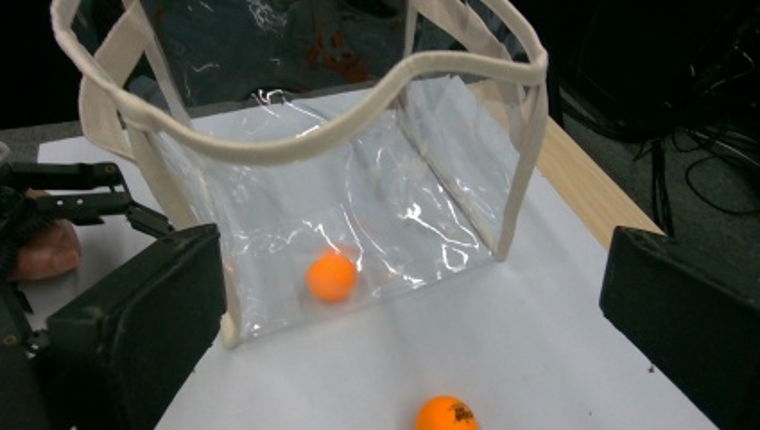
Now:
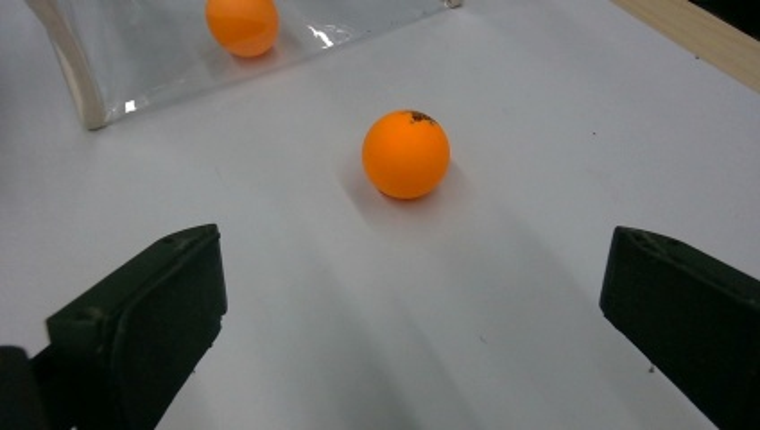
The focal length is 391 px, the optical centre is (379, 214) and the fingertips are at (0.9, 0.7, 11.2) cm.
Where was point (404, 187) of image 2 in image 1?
out of view
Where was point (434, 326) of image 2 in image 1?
out of view
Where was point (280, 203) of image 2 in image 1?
out of view
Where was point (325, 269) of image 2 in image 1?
out of view
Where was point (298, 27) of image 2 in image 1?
[373, 277]
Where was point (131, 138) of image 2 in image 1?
[255, 359]
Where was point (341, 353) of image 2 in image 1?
out of view
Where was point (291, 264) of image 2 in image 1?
out of view
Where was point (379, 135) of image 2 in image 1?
[429, 421]
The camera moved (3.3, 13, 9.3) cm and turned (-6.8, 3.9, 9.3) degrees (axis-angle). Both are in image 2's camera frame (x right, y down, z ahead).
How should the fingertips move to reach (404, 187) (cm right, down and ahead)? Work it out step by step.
Same point in image 1: out of view, so can't triangulate
Estimated depth ≈ 17.0 cm
Right of the camera = (x - centre x) · depth / focal length = (404 - 379) · 17.0 / 391 = 1.1 cm
Down from the camera = (y - centre y) · depth / focal length = (187 - 214) · 17.0 / 391 = -1.2 cm
Offset = (right, down, depth) - fingertips = (1.1, -1.2, 17.0) - (0.9, 0.7, 11.2) = (0.2, -1.9, 5.8) cm
Between the fingers? no
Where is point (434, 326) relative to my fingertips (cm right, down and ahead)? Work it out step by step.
Same point in image 1: out of view, so can't triangulate
Estimated depth ≈ 15.6 cm
Right of the camera = (x - centre x) · depth / focal length = (434 - 379) · 15.6 / 391 = 2.2 cm
Down from the camera = (y - centre y) · depth / focal length = (326 - 214) · 15.6 / 391 = 4.5 cm
Offset = (right, down, depth) - fingertips = (2.2, 4.5, 15.6) - (0.9, 0.7, 11.2) = (1.3, 3.8, 4.4) cm
Between the fingers? no
